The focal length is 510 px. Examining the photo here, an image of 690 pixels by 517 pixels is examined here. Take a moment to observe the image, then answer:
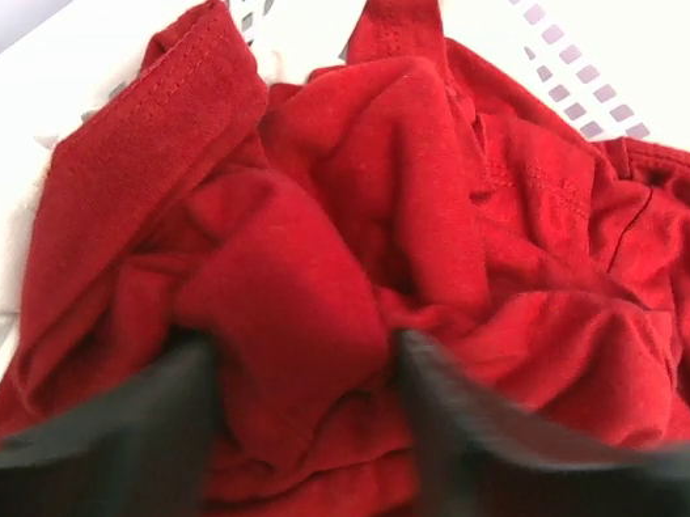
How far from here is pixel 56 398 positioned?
0.389 feet

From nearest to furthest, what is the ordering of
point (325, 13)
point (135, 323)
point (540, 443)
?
point (540, 443), point (135, 323), point (325, 13)

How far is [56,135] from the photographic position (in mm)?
119

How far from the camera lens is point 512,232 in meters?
0.18

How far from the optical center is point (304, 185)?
0.543 ft

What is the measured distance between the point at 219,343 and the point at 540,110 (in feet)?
0.49

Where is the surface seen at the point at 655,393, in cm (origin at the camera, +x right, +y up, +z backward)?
(8.5, -3.7, -14.0)

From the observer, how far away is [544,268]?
0.17m

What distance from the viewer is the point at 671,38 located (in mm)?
190

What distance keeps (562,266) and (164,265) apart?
132mm

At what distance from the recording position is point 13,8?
133mm

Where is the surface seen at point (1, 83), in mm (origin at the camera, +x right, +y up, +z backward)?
(-79, 40, -114)

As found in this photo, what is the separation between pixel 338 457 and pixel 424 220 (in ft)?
0.24

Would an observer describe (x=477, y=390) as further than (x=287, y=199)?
No

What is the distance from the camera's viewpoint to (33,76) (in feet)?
0.38

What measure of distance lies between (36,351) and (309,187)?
9.0 centimetres

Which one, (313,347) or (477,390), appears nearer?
(477,390)

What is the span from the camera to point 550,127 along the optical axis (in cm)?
19.7

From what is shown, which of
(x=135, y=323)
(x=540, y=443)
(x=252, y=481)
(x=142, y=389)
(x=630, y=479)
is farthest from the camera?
(x=252, y=481)

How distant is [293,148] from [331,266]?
0.05 metres

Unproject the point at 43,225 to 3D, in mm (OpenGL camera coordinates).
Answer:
(-68, 7, -113)

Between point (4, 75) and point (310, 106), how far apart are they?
0.08m

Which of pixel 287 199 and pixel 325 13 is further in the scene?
pixel 325 13
